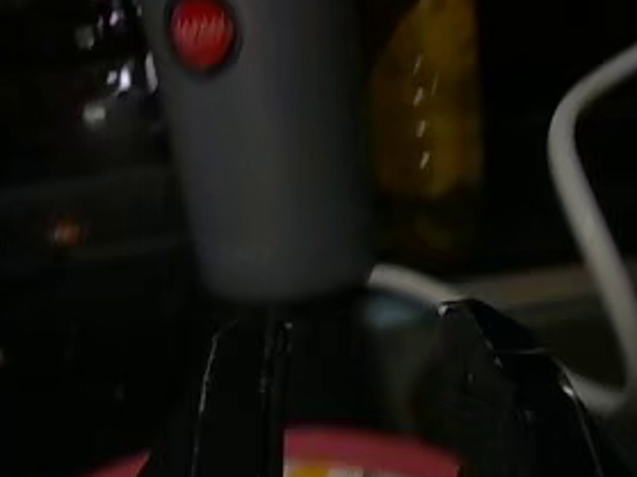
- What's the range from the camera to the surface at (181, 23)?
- Approx. 47.2 centimeters
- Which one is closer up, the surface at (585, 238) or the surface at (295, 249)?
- The surface at (585, 238)
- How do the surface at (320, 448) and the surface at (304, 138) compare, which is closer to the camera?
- The surface at (320, 448)
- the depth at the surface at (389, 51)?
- Approx. 56.3 centimeters
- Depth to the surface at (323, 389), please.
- Approx. 45.3 centimeters
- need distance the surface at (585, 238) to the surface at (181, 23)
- Approx. 22.9 centimeters
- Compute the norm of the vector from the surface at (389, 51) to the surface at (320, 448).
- Approx. 28.5 centimeters
